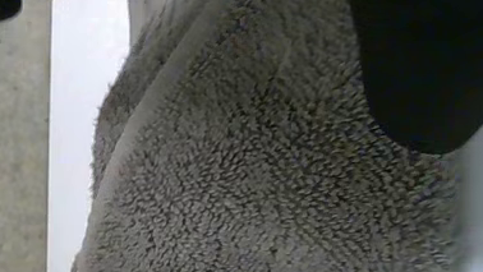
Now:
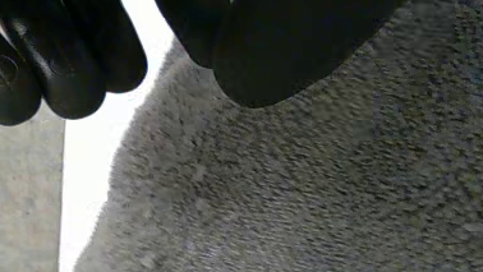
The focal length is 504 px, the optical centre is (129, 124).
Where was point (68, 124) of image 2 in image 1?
[52, 89]
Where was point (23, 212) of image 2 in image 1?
[10, 178]
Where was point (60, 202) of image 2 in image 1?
[47, 167]
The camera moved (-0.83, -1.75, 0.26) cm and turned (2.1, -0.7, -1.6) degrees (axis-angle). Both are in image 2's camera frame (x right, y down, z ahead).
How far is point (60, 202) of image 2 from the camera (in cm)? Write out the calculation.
Same point in image 1: (47, 167)
Lens distortion: small
With the camera's turn undone = (47, 167) rotated by (-2.1, 0.7, 1.6) degrees = (52, 183)
Disparity in y = 183 - 202 = -19 px
Pixels from centre = 183 - 124 = 59 px
Depth = (focal length * move down - pixels from centre * move ahead) / disparity = (504 * (-1.75) - 59 * 0.26) / (-19) = (-882 - 15.34) / (-19) = -897.34 / (-19) = 47.2 cm
